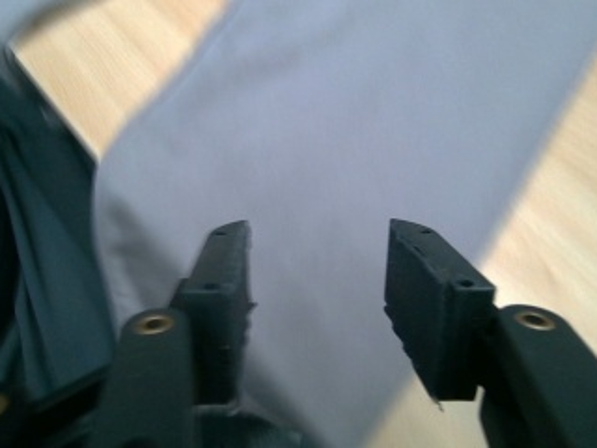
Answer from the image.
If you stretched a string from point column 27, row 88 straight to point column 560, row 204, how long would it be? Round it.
Around 12 inches.
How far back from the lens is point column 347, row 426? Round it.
6 inches or so.
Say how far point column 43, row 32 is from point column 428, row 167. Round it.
About 9 inches apart.
